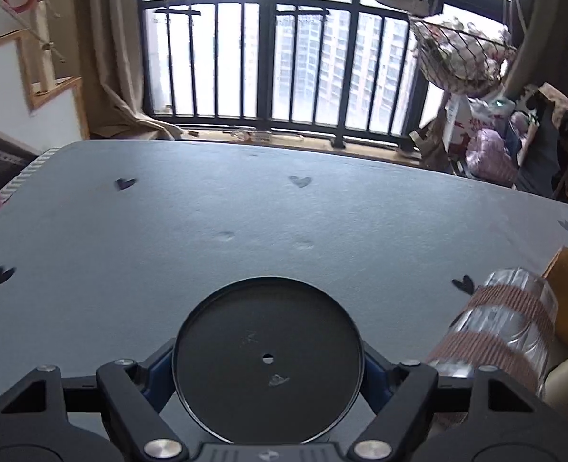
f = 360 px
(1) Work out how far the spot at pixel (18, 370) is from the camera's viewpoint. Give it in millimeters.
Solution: Close to 184 mm.
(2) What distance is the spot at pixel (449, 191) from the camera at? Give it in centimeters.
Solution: It's roughly 41.0 cm from the lens.
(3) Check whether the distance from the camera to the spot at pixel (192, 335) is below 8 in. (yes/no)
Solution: yes
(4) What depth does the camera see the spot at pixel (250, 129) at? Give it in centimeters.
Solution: The camera is 190.0 cm from the spot at pixel (250, 129).
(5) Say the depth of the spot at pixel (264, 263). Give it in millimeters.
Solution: I'd say 287 mm.
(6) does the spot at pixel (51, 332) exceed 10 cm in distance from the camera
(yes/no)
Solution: yes
